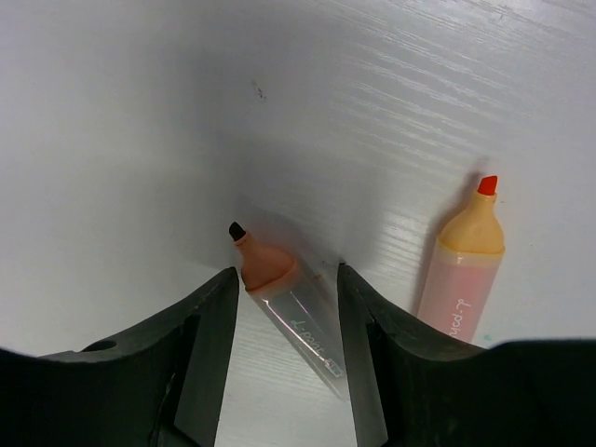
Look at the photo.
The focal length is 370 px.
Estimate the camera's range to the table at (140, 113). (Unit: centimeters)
12.4cm

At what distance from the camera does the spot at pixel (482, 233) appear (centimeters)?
12.5cm

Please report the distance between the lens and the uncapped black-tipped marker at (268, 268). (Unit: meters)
0.140m

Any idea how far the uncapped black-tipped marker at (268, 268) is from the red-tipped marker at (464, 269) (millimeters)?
71mm

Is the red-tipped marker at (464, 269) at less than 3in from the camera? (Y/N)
N

